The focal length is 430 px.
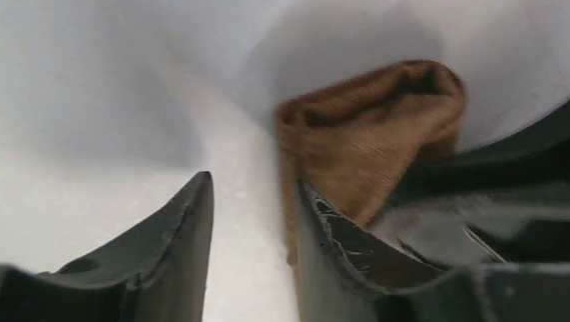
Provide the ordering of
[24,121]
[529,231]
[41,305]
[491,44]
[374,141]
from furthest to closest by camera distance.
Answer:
[491,44] > [529,231] > [374,141] > [24,121] > [41,305]

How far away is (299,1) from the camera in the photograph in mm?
141

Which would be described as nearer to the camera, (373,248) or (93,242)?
(373,248)

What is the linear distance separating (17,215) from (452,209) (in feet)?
0.49

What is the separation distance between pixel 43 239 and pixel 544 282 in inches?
5.74

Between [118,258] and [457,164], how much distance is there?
14.5 centimetres

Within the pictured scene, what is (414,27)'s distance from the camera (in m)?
0.17

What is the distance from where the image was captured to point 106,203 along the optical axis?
14.4 centimetres

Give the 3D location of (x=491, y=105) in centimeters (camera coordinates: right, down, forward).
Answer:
(10.6, -2.9, 22.8)

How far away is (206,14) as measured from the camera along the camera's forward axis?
0.13 metres

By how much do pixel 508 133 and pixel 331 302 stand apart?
0.21m

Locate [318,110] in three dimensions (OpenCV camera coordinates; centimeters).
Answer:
(1.2, -1.8, 15.6)

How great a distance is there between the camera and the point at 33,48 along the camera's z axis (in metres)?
0.11

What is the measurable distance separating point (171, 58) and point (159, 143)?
0.098 ft

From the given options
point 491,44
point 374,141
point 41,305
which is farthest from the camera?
point 491,44

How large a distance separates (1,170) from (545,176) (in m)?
0.19

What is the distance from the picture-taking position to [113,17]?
115 mm

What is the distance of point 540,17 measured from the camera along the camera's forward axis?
0.690 feet

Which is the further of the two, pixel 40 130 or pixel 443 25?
pixel 443 25

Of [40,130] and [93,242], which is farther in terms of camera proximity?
[93,242]

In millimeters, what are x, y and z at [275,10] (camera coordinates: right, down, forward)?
(-3, -49, 139)

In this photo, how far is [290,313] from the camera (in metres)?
0.23

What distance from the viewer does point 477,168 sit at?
0.598 feet
